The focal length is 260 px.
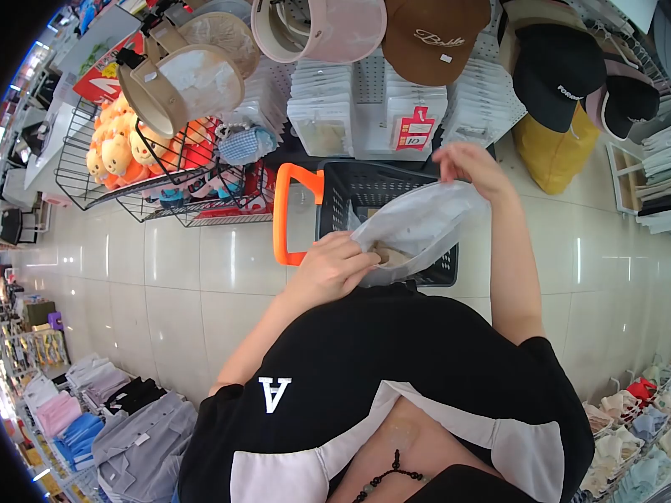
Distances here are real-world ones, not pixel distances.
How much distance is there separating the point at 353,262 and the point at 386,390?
15.2 centimetres

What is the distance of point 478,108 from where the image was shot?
50.2 cm

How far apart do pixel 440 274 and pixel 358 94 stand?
74.0 centimetres

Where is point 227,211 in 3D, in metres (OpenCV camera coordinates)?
(-0.645, -0.238, 1.434)

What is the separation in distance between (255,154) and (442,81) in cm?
50.4

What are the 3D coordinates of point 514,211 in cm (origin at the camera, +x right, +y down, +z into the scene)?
(25.3, -6.2, 30.5)

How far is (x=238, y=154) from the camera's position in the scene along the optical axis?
0.66 metres

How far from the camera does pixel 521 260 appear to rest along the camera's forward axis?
11.77 inches

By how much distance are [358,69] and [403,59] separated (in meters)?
0.37

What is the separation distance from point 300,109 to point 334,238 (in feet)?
1.28

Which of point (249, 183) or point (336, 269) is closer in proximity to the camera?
point (336, 269)

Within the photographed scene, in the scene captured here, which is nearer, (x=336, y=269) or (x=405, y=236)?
(x=336, y=269)

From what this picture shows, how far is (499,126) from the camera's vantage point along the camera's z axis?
1.706ft

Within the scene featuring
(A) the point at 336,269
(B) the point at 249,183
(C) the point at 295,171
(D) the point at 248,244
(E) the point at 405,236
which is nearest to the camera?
(A) the point at 336,269

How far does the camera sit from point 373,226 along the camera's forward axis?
41.4cm

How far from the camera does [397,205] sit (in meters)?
0.39

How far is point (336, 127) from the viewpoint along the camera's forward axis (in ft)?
1.96

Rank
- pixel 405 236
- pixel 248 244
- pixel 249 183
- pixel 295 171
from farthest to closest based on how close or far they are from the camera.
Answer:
pixel 248 244 → pixel 249 183 → pixel 405 236 → pixel 295 171

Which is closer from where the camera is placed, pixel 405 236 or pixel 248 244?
pixel 405 236

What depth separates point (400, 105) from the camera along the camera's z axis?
0.52 metres

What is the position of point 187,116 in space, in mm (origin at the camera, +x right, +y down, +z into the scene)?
(-278, -247, 372)

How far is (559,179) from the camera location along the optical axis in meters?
0.97

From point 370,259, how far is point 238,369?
236mm
